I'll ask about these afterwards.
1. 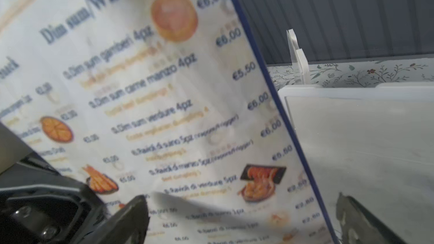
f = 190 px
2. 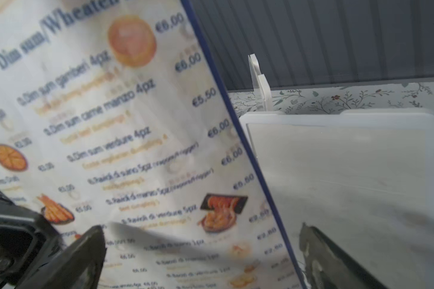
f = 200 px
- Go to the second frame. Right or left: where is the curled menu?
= left
